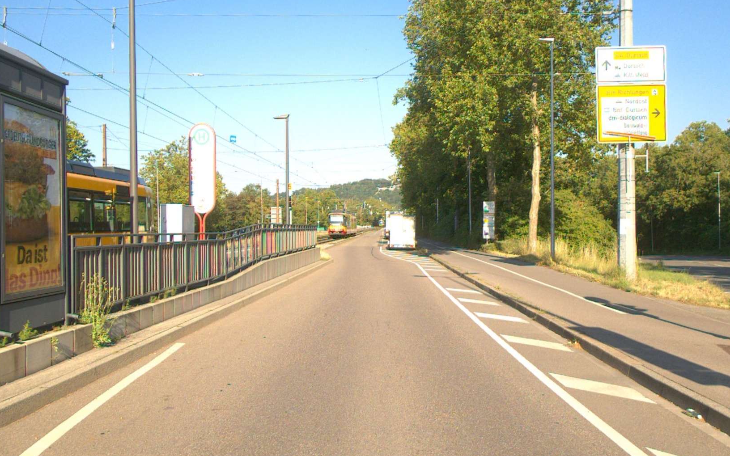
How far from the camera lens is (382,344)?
9.84 meters

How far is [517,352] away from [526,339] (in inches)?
50.2

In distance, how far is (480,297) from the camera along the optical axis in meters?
17.2

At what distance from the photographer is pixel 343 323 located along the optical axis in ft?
39.5

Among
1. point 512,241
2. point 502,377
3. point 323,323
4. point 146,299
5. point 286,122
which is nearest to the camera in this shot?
point 502,377

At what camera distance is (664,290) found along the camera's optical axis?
17820mm

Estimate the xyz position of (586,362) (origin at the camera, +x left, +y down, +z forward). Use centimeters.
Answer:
(-269, 155, 868)

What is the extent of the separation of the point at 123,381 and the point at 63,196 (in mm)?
2071

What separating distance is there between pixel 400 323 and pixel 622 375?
16.0 feet

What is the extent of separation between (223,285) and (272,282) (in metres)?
4.27

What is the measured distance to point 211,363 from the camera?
8360 mm

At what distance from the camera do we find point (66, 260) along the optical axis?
804cm

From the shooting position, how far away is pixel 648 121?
20515 mm

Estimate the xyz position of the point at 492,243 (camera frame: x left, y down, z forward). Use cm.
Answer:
(-783, 93, 4425)

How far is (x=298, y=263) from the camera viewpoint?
2515 cm

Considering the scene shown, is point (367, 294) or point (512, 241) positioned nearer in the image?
point (367, 294)

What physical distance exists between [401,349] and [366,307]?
5.00 metres

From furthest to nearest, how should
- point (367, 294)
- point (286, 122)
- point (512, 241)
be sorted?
point (512, 241) > point (286, 122) > point (367, 294)

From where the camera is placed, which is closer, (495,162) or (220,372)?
(220,372)

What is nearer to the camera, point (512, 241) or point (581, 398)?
point (581, 398)

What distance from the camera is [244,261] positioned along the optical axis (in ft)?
56.2

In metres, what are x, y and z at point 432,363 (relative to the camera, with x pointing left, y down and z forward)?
(-0.80, 1.52, 8.51)

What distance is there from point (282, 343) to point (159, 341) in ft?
5.31
